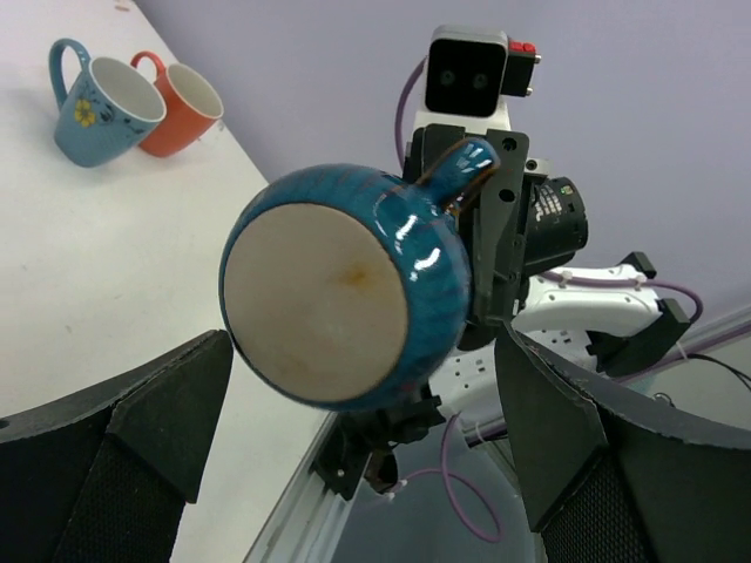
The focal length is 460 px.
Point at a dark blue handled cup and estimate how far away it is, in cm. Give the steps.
Pixel: (345, 276)
Opposite edges: (222, 309), (468, 265)
Apparent span = √((468 − 222)² + (309 − 265)²) = 250 px
Physical span ≈ 7.9 cm
Distance from the camera = focal length × physical span ÷ apparent span = 460 × 7.9 ÷ 250 = 14.5 cm
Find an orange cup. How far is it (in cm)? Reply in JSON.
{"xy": [191, 99], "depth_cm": 60.4}
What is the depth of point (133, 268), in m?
0.49
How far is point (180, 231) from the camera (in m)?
0.57
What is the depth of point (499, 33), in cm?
24.6
